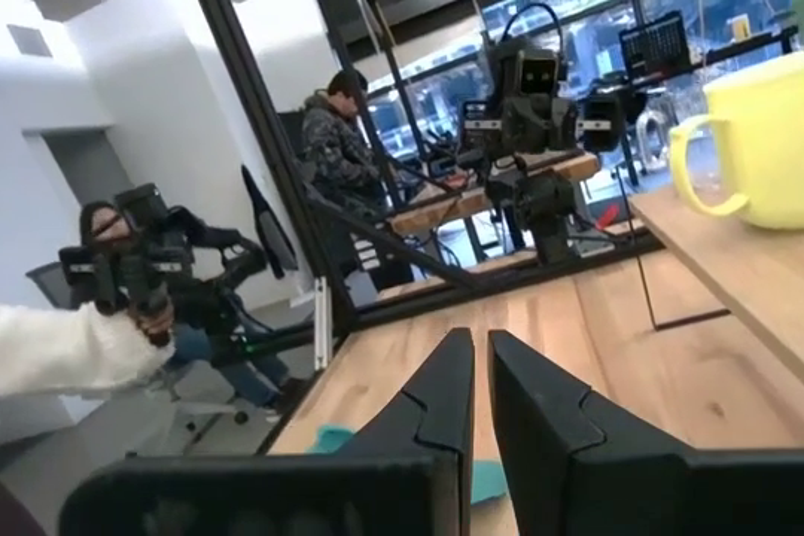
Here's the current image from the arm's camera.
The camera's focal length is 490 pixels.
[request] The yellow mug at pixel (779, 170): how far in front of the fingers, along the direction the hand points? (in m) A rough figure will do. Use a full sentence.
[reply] The axial distance from the jaws to the yellow mug at pixel (779, 170) is 0.17 meters.
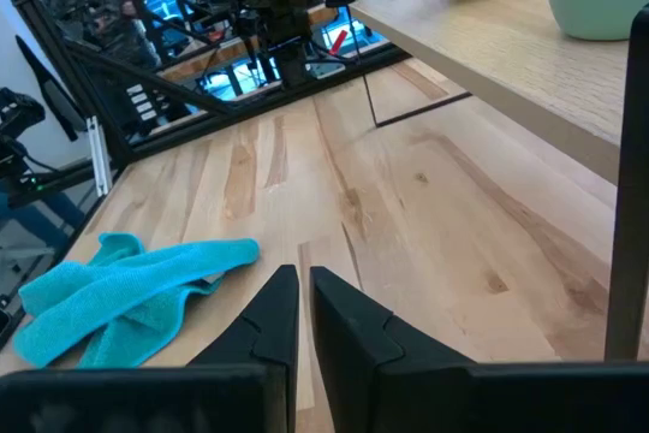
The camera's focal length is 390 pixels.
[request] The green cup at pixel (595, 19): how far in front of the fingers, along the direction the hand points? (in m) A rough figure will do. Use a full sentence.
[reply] The axial distance from the jaws to the green cup at pixel (595, 19) is 0.05 meters.
